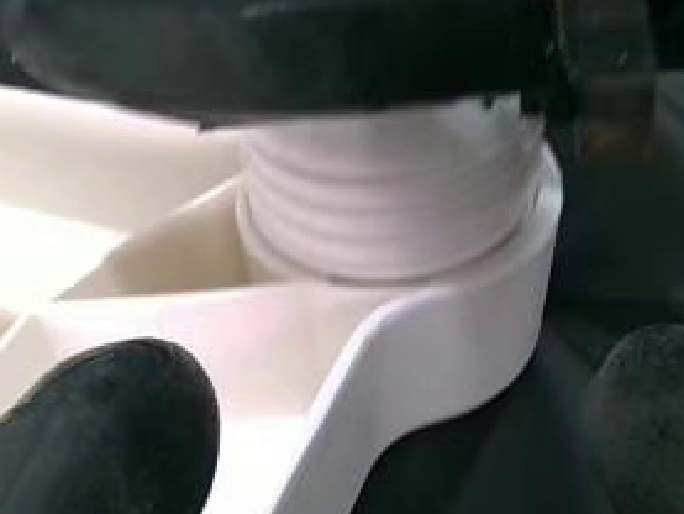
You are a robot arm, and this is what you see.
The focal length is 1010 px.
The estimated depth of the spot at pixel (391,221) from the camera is 14.7 cm.
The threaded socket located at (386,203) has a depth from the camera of 14.5 cm.
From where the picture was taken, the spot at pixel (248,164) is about 15.8 cm away.
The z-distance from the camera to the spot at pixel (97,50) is 10.2 cm.
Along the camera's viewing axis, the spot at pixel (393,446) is 16.7 cm out.
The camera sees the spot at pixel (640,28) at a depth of 9.6 cm.
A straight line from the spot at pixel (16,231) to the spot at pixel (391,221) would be 8.3 cm long.
